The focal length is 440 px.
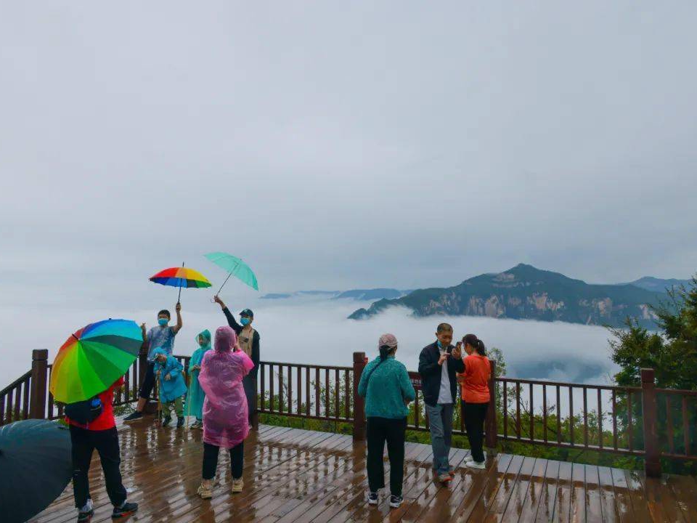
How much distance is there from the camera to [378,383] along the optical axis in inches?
178

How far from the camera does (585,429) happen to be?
6130 mm

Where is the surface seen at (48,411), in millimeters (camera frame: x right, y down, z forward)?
(-5391, 2697, 7882)

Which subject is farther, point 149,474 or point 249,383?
point 249,383

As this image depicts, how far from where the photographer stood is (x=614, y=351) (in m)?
9.11

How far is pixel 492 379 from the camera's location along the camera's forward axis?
6519 mm

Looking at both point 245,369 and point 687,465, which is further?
point 687,465

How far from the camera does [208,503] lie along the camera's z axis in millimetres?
4823

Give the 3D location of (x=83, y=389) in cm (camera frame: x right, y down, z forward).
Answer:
(-226, 109, 374)

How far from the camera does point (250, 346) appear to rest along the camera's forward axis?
23.9ft

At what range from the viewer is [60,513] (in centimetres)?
464

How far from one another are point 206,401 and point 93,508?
161cm

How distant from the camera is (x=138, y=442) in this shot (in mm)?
7148

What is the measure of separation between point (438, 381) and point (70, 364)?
384cm

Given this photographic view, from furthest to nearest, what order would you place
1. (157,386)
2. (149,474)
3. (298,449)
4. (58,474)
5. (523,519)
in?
(157,386) > (298,449) > (149,474) > (523,519) > (58,474)

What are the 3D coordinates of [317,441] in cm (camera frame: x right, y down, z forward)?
(-51, 296, 723)

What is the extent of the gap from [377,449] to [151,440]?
14.9 feet

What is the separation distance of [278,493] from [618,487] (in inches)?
160

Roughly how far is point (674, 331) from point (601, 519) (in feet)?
18.7

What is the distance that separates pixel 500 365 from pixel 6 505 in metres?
16.6

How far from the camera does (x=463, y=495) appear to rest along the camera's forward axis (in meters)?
5.06

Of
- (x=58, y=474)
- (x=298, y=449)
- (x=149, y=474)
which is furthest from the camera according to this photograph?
(x=298, y=449)

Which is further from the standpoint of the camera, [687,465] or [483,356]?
[687,465]
